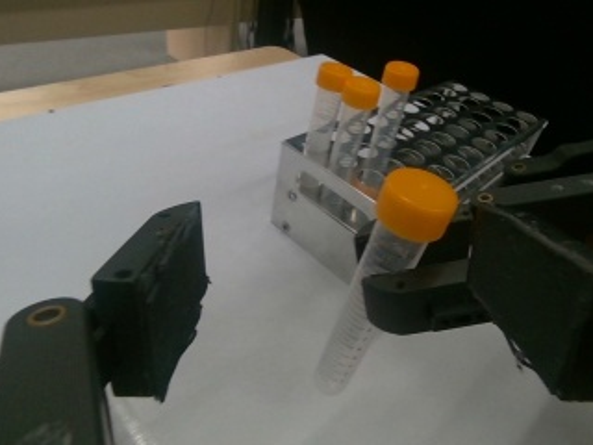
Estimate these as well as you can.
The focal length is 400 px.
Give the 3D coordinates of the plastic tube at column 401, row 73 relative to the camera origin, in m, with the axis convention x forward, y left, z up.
(0.247, -0.065, 0.092)
